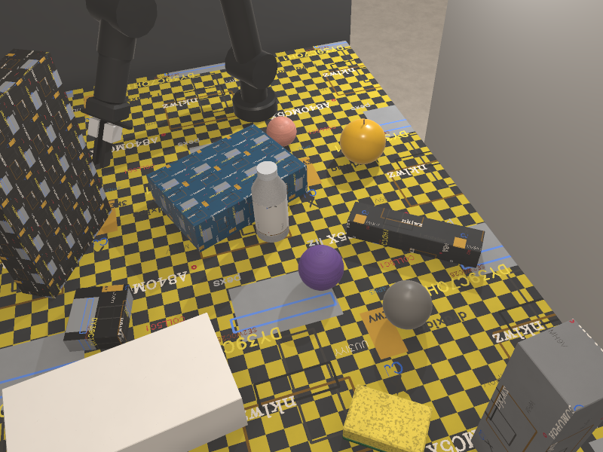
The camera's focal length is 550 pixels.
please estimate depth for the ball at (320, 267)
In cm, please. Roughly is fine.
77
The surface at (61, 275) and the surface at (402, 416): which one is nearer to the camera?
surface at (402, 416)
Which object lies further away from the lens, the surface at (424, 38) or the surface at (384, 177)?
surface at (424, 38)
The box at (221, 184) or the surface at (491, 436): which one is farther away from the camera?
box at (221, 184)
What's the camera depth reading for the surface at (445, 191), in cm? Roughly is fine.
95
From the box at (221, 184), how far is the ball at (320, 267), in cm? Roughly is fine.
23
